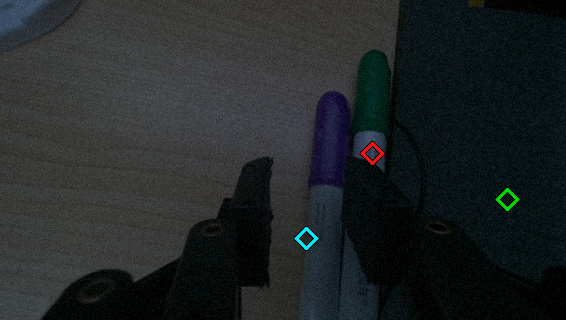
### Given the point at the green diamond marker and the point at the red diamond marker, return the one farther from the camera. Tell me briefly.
It's the point at the green diamond marker.

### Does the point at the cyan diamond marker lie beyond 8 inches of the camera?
no

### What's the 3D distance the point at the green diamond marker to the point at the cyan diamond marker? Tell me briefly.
~36.1 inches

